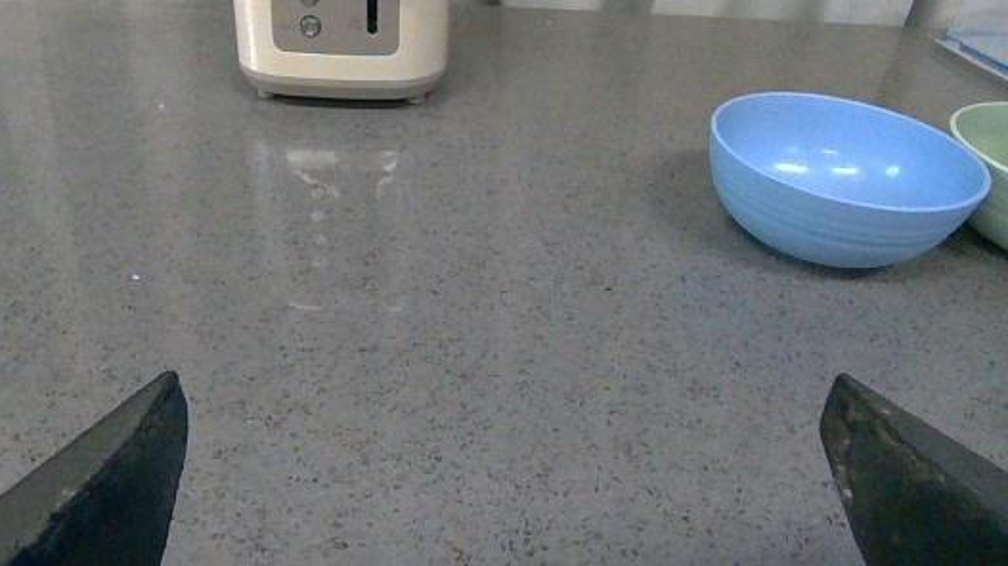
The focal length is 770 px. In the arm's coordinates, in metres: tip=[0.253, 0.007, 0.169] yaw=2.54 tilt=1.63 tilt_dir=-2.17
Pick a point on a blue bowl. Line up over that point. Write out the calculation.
Blue bowl: pixel (848, 174)
Spot straight below the gripper: below the picture
Error right in the picture ≈ 0.240 m
Error up in the picture ≈ 0.327 m
Picture right, in the arm's axes = (cos(yaw), sin(yaw)) = (cos(2.54), sin(2.54)) = (-0.824, 0.566)
Picture up, in the arm's axes = (-sin(yaw), cos(yaw)) = (-0.566, -0.824)
Move = error right × picture right + error up × picture up = 0.240 × (-0.824, 0.566) + 0.327 × (-0.566, -0.824) = (-0.383, -0.134) m
Goal = tip + move = (0.253, 0.007) + (-0.383, -0.134) = (-0.130, -0.127) m
Distance to move = √((-0.383)² + (-0.134)²) = 0.406 m
Lined up to begin with (within 0.02 m)? 0.406 ≥ 0.02, so no
